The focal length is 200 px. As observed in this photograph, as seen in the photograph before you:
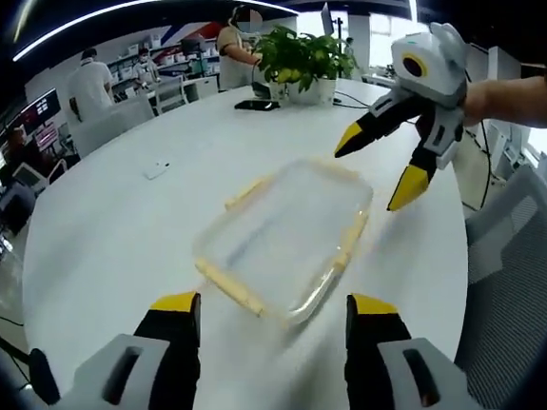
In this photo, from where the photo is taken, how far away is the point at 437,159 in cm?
13.1

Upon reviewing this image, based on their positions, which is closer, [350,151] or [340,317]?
[340,317]

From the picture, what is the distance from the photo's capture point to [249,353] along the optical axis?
5.65 inches

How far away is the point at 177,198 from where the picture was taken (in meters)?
0.310

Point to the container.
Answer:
(287, 237)

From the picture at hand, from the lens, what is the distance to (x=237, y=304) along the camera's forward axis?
18.1 cm

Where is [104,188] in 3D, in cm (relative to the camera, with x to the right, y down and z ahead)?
(-40.9, -3.8, 35.8)

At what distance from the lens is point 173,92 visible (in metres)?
2.474

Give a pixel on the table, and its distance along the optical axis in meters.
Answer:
(116,224), 0.267 meters

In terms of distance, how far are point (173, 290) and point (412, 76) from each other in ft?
1.107

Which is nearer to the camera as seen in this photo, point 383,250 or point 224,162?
point 383,250

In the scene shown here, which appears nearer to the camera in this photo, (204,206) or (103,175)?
(204,206)

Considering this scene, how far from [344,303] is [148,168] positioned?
1.512 feet

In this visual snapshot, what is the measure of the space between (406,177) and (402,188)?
1.1cm

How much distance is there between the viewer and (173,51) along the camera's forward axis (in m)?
3.698

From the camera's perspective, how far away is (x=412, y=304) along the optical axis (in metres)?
0.161

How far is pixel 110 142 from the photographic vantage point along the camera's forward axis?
0.644 metres

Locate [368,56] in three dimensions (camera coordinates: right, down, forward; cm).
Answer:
(226.9, -353.3, 343.1)

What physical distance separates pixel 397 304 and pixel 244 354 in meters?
0.160
